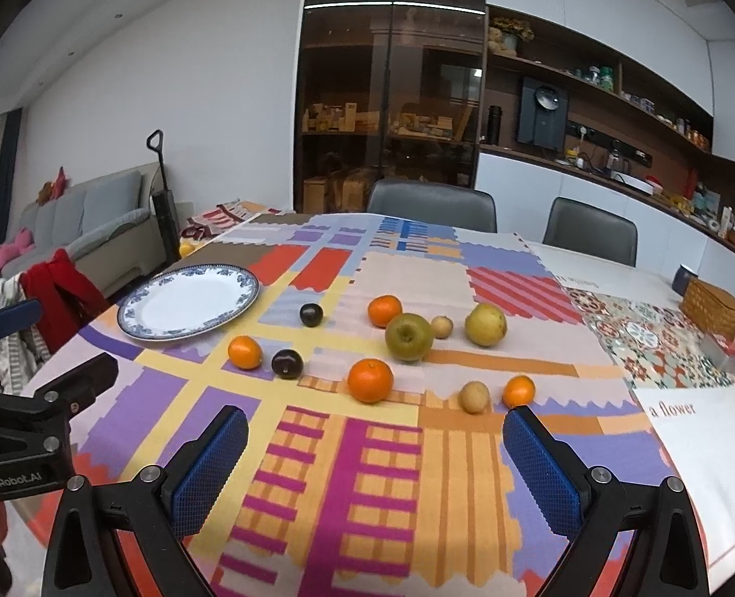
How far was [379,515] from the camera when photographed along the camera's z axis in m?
0.172

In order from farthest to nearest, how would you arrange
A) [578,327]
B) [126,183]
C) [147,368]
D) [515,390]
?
[126,183], [578,327], [147,368], [515,390]

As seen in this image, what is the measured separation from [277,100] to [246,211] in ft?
2.261

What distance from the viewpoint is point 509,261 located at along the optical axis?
1.990 ft

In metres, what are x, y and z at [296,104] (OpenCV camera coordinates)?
(-0.335, -0.905, 1.228)

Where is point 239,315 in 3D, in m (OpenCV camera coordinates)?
(-0.164, 0.021, 0.375)

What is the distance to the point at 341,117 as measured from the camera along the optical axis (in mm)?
1320

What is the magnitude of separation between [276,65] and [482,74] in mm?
1148

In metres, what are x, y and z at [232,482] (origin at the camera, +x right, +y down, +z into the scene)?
(-0.100, 0.132, 0.184)

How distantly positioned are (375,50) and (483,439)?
151.6cm

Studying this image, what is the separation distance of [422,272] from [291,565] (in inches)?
18.04

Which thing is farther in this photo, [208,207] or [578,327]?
[208,207]

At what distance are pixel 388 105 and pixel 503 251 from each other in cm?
91.6

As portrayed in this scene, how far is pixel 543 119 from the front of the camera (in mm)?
1249

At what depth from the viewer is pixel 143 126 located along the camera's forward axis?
1601 mm

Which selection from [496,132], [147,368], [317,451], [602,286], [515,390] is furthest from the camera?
[496,132]

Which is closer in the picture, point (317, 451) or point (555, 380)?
point (317, 451)

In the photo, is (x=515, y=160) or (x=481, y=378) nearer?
(x=481, y=378)

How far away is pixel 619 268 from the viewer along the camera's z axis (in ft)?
2.268

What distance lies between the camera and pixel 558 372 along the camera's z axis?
0.998 ft

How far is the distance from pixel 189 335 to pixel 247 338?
3.27 inches

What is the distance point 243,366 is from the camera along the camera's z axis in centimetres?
28.5

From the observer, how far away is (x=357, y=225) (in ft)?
2.465
